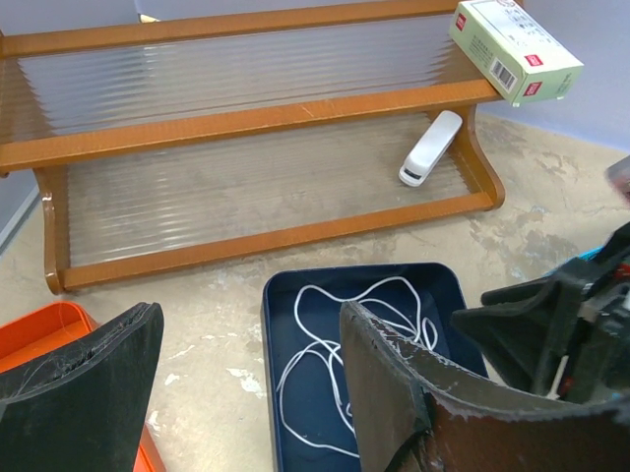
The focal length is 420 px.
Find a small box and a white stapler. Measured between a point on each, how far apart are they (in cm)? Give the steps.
Small box: at (516, 49), depth ≈ 34.7 cm
White stapler: at (431, 147), depth ≈ 47.2 cm
Gap across the image ≈ 6.0 cm
Depth gap = 47.2 − 34.7 = 12.5 cm
Distance = √(gap across the image² + depth gap²) = √(6.0² + 12.5²) = 13.9 cm
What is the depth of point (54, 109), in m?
0.353
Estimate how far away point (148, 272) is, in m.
0.421
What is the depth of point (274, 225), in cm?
47.5
